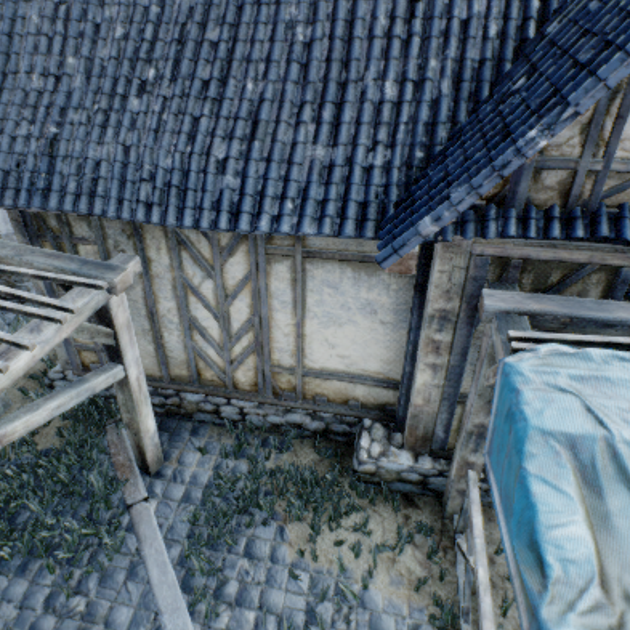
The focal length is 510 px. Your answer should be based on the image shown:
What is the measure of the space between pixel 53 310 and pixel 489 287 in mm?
4013

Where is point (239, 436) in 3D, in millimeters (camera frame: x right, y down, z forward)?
(-1056, 1629, 6993)

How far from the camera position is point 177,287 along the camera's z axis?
622cm

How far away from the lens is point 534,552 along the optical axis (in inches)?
115

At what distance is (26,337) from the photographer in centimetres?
420

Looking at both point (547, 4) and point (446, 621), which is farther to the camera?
point (446, 621)

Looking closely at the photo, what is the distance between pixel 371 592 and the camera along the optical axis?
5675mm

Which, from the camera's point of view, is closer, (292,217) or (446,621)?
(292,217)

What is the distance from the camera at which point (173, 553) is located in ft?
19.3

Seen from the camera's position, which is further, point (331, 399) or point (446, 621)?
point (331, 399)

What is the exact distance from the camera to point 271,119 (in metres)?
5.23

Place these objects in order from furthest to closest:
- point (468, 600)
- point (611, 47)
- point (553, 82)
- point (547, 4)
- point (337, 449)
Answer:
point (337, 449) → point (468, 600) → point (547, 4) → point (553, 82) → point (611, 47)

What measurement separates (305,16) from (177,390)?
16.7ft

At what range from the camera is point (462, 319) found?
5.31 meters

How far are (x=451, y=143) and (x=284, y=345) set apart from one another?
3.10 meters

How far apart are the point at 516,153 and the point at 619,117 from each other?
119 centimetres

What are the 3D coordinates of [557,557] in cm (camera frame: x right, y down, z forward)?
(120, 121, 282)

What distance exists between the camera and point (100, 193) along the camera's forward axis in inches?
204

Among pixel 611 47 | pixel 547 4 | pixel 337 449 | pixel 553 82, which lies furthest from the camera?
pixel 337 449

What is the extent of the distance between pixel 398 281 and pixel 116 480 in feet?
14.0

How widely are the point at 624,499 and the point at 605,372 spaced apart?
3.21ft

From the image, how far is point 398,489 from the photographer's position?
664 cm

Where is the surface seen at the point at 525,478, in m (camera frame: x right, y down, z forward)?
(1.21, 0.94, 3.22)
